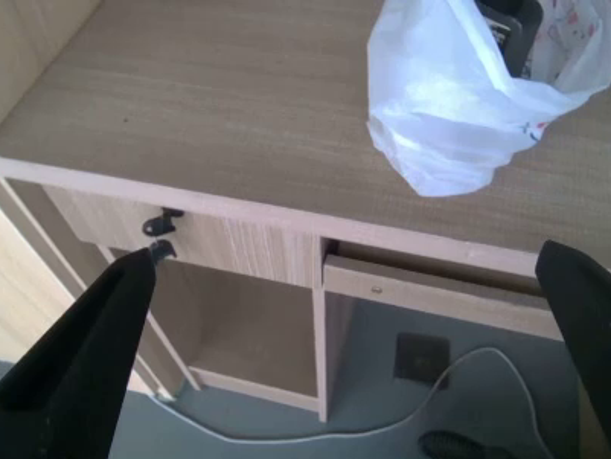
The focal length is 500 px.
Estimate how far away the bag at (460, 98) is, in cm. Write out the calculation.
Real span ≈ 15.4 cm
Edge pixels: (367, 98), (588, 98)
Span in pixels = 588 - 367 = 221 px
Depth = focal length · real span / span in pixels = 500 · 15.4 / 221 = 34.8 cm
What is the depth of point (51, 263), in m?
0.594
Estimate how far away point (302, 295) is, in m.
1.034
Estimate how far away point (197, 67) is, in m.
0.500
